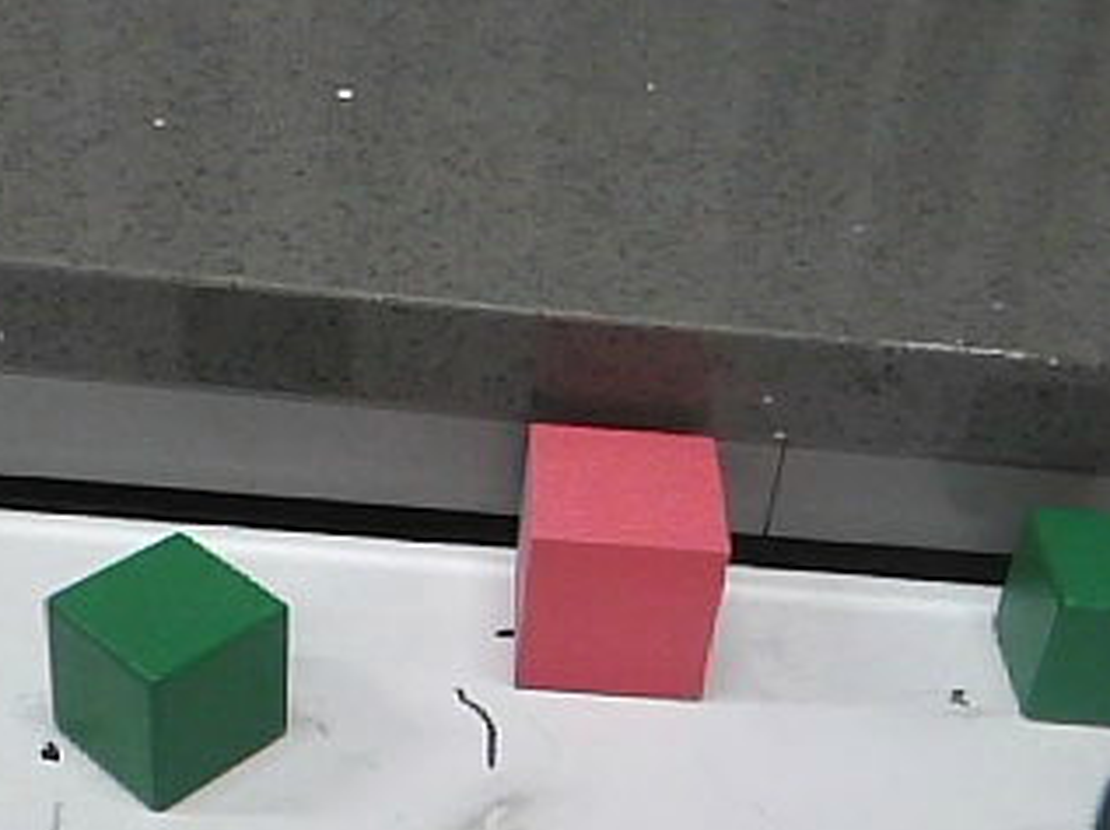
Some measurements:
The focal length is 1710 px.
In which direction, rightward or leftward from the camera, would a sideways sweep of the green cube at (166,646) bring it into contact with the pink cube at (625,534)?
rightward
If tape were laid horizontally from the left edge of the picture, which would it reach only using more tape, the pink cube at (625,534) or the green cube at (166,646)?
the pink cube
